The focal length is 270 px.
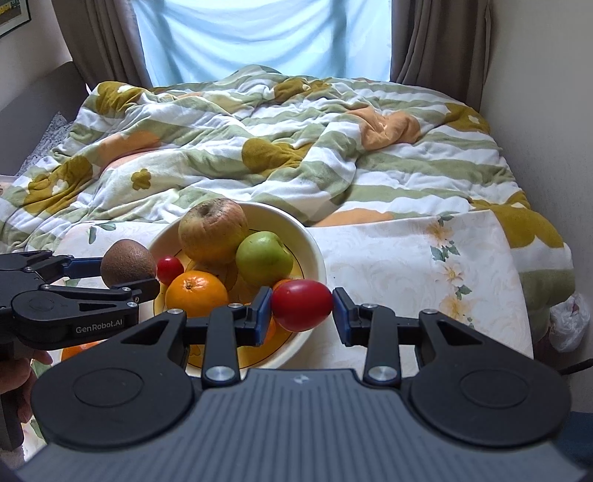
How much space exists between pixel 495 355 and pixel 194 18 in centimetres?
156.4

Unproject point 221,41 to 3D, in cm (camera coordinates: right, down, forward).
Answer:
(-39.3, -93.7, 112.1)

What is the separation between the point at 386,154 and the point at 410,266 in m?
0.500

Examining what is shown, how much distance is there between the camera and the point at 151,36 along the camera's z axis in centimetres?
105.2

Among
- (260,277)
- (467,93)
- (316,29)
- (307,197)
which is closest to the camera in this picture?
(260,277)

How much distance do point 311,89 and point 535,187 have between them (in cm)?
84.6

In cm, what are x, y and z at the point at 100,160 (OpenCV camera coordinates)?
(-66.7, -22.4, 72.7)

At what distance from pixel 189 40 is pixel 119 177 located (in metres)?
0.955

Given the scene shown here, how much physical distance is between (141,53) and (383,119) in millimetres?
1230

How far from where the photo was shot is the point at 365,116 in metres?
0.732

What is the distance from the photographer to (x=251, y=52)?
116.4 centimetres

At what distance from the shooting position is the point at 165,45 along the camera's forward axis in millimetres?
1121

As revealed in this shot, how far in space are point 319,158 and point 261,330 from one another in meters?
0.529

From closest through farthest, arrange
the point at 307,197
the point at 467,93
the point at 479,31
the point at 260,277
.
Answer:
1. the point at 260,277
2. the point at 307,197
3. the point at 479,31
4. the point at 467,93

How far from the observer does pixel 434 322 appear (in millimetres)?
81

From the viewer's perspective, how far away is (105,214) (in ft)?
2.000

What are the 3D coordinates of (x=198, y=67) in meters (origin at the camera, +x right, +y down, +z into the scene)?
(-0.540, -0.857, 1.224)

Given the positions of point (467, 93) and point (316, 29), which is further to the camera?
point (316, 29)

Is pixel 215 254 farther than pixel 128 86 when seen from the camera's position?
No

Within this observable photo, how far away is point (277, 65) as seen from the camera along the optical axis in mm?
1208

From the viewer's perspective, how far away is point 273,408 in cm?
4.6

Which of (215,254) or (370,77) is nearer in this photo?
(215,254)

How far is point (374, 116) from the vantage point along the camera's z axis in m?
0.737
